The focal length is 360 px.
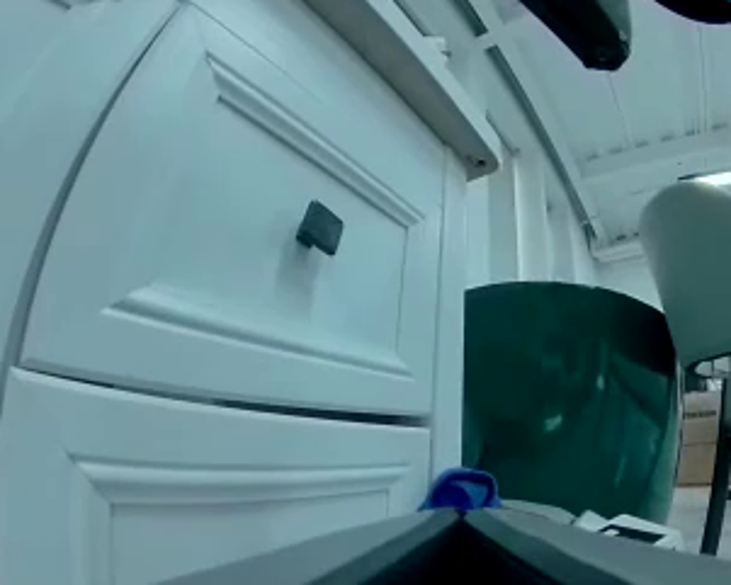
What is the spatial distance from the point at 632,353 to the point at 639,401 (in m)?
0.107

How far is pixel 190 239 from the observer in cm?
20.4

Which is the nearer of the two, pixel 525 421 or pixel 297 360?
pixel 297 360

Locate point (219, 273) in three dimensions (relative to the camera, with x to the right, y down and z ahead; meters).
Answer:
(-0.083, -0.012, 0.214)

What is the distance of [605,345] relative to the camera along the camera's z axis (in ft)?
1.933

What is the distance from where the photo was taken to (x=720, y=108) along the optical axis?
2000 millimetres

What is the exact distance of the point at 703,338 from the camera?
0.399m

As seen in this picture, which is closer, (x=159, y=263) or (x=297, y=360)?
(x=159, y=263)

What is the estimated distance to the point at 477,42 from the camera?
2.150 meters

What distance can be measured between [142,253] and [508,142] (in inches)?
117.01

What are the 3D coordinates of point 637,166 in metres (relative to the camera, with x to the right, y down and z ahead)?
(2.390, -1.252, 2.705)

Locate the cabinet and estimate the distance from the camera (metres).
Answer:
(176, 258), 0.196 metres

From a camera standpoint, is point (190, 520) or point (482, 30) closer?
point (190, 520)

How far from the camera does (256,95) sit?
23.9 centimetres

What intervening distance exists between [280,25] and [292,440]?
0.302m

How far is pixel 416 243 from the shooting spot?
0.353 metres

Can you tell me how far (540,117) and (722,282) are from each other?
2.707m

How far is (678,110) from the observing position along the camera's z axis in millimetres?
2217
